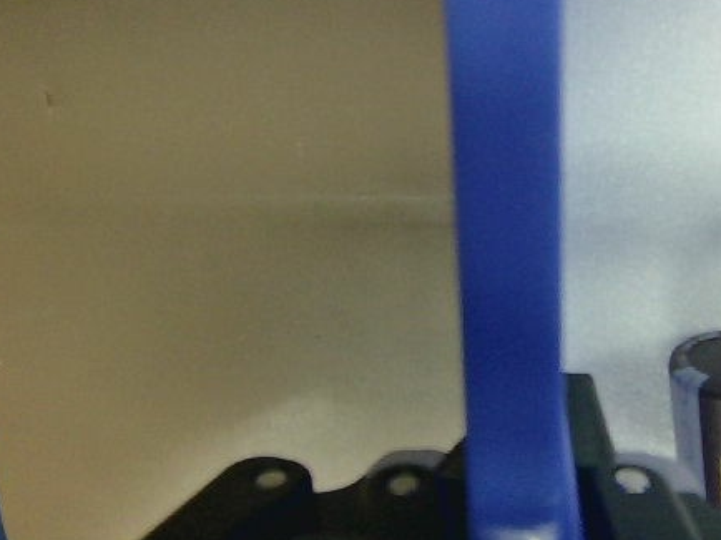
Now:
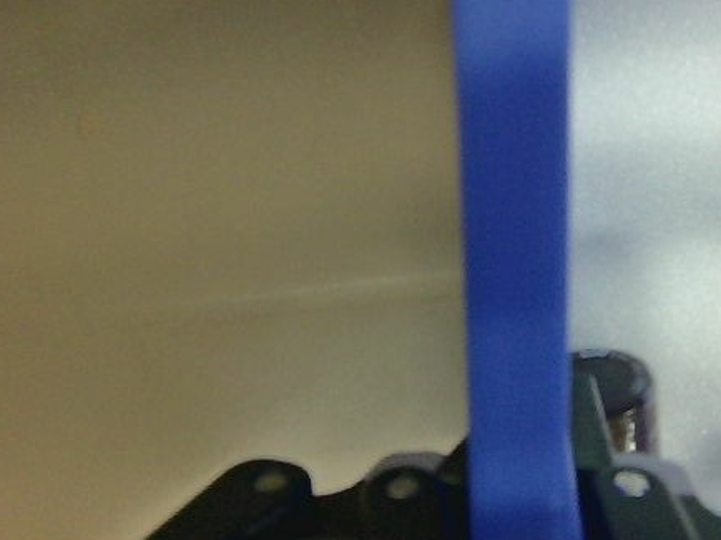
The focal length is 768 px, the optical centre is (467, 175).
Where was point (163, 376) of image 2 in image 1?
[237, 289]
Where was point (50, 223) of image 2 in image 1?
[126, 80]
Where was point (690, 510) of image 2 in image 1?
on the gripper
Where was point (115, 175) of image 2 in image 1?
[212, 27]
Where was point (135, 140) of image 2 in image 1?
out of view
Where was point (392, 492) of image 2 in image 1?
on the gripper
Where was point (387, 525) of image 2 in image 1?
on the gripper
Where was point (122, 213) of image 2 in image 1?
[214, 78]
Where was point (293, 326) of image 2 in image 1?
[402, 246]
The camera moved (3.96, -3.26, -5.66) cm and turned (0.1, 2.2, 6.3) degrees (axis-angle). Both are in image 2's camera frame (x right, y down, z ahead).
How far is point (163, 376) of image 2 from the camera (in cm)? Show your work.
Same point in image 1: (237, 289)
Lens distortion: small
With the camera's turn undone = (237, 289) rotated by (-0.1, -2.2, -6.3) degrees = (219, 318)
Parallax in y = 318 − 376 = -58 px
Pixels from centre = 318 − 175 = 143 px
Depth = (focal length × move down − pixels from centre × move ahead) ÷ parallax = (768 × (-3.26) − 143 × (-5.66)) ÷ (-58) = (-2503.68 − (-809.38)) ÷ (-58) = -1694.3 ÷ (-58) = 29.2 cm
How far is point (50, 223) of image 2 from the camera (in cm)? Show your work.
Same point in image 1: (126, 80)
Lens distortion: small
With the camera's turn undone = (126, 80) rotated by (-0.1, -2.2, -6.3) degrees = (82, 120)
Parallax in y = 120 − 223 = -103 px
Pixels from centre = 120 − 175 = -55 px
Depth = (focal length × move down − pixels from centre × move ahead) ÷ parallax = (768 × (-3.26) − (-55) × (-5.66)) ÷ (-103) = (-2503.68 − 311.3) ÷ (-103) = -2814.98 ÷ (-103) = 27.3 cm
